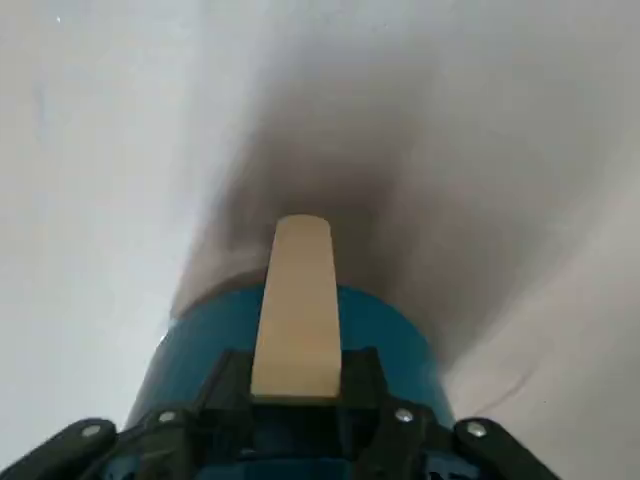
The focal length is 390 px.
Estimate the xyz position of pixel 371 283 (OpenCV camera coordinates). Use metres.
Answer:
(0.035, 0.029, 0.283)

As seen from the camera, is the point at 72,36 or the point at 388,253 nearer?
the point at 72,36

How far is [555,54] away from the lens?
0.204 m

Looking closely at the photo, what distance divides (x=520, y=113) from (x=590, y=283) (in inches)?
6.03

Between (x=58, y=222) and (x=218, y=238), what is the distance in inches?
4.05

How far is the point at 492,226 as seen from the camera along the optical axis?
10.24 inches

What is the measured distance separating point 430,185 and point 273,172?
3.87 inches

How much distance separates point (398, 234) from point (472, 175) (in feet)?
0.195

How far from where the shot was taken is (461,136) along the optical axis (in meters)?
0.227

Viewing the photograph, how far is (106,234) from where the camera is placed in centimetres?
25.5

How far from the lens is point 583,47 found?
20.3 cm

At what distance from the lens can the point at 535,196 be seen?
0.249 m

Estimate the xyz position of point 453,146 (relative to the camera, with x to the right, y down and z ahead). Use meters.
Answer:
(0.078, -0.058, 0.230)

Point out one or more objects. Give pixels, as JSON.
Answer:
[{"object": "tan handle", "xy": [297, 305]}]

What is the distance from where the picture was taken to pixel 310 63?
0.203 m

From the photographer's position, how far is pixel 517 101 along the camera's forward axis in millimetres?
217

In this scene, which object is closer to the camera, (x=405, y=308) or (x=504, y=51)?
(x=504, y=51)

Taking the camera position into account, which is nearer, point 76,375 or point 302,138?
point 302,138
